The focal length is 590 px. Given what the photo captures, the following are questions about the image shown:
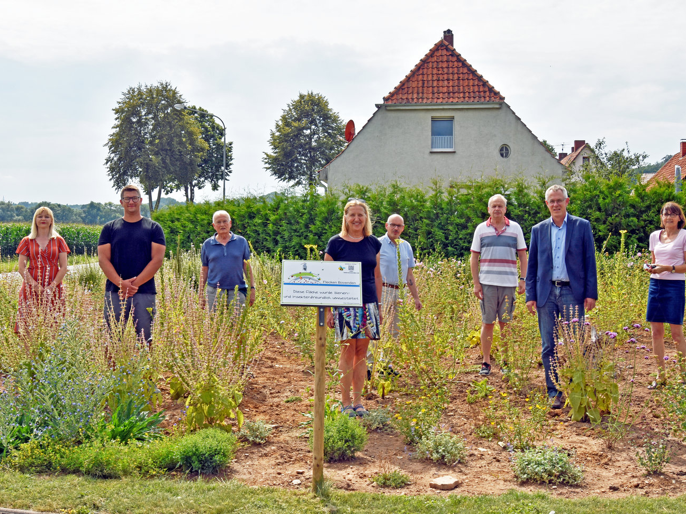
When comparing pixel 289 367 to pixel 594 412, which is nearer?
pixel 594 412

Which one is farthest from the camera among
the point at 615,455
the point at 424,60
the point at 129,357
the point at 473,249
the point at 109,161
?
the point at 109,161

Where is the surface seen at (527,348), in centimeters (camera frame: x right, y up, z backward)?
(184, -91, -589)

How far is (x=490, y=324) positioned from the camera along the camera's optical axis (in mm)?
6393

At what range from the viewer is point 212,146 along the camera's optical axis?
197 ft

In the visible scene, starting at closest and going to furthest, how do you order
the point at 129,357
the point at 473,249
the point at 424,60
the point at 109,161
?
the point at 129,357 → the point at 473,249 → the point at 424,60 → the point at 109,161

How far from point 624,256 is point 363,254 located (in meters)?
6.88

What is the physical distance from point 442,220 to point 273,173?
38.0 m

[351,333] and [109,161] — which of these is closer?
[351,333]

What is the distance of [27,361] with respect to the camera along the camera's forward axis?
534cm

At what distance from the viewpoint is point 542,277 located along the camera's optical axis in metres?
5.49

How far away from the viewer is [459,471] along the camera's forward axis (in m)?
4.10

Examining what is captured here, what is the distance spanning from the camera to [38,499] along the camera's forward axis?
141 inches

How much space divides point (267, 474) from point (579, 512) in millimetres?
1995

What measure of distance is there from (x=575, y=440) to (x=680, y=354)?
1.24 metres

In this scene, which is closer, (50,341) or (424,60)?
(50,341)

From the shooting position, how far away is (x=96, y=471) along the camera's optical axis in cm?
400

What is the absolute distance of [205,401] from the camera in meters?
4.66

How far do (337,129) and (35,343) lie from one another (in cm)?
4608

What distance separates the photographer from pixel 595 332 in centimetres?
517

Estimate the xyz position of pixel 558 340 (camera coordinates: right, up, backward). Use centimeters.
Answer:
(204, -80, -563)

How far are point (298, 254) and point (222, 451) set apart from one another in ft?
37.4

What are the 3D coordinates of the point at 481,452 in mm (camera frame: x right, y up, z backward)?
(1033, -1459, -4426)
